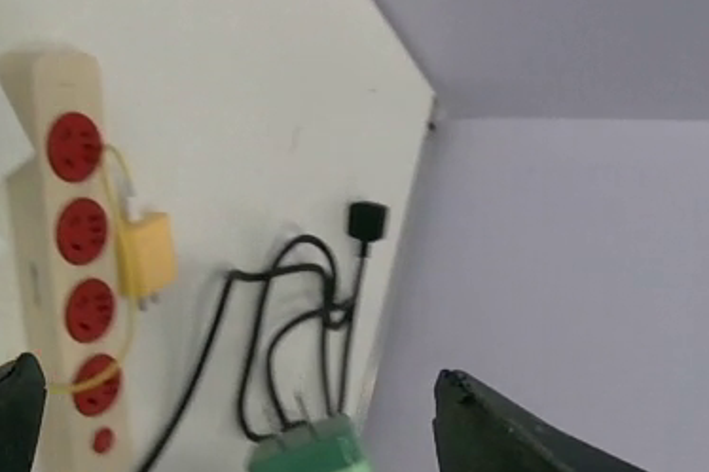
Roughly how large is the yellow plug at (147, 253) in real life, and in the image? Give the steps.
Real size ≈ 4.9 cm
Edge pixels: (146, 217), (149, 298)
Size in pixels = sqrt((149 - 146)^2 + (298 - 217)^2) = 81 px
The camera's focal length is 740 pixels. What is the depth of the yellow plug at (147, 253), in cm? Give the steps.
Depth = focal length * real size / size in pixels = 740 * 4.9 / 81 = 44.8 cm
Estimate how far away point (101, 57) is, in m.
0.43
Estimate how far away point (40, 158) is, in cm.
37.3
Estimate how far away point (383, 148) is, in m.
0.75
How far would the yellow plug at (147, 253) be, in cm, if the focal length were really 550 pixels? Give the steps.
Depth = focal length * real size / size in pixels = 550 * 4.9 / 81 = 33.3 cm
